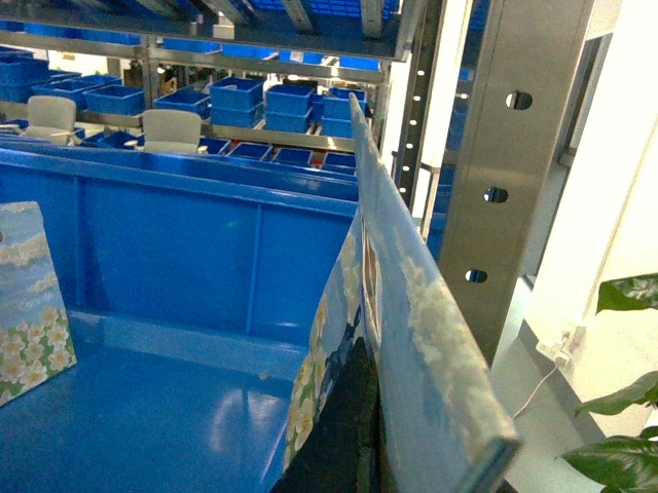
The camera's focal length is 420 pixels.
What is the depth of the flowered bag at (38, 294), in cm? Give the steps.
Physical span ≈ 15.0 cm
Opposite edges: (38, 207), (38, 384)
Span in the image = 384 - 207 = 177 px
Distance from the camera = focal length · physical span / span in the image = 420 · 15.0 / 177 = 35.6 cm
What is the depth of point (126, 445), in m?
0.31
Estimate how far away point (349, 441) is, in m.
0.07
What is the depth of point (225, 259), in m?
0.42
